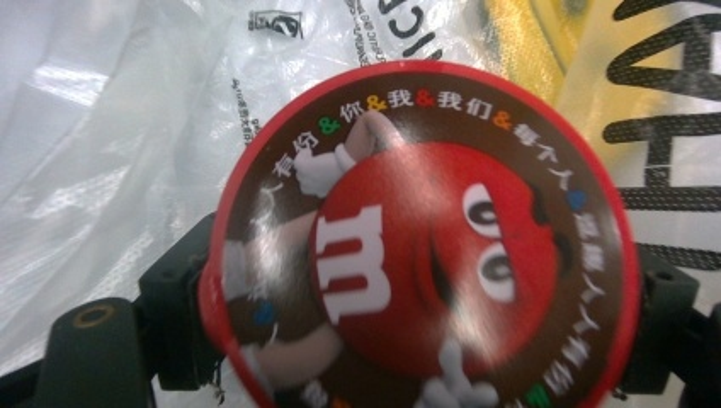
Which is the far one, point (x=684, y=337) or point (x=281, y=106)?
It's point (x=281, y=106).
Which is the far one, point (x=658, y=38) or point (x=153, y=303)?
It's point (x=658, y=38).
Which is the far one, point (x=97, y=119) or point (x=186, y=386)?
It's point (x=97, y=119).
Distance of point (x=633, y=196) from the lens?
Approximately 9.5 cm.
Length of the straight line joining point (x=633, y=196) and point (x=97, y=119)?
~13.9 cm
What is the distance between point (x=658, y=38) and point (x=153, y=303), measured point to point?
Around 13.2 cm.
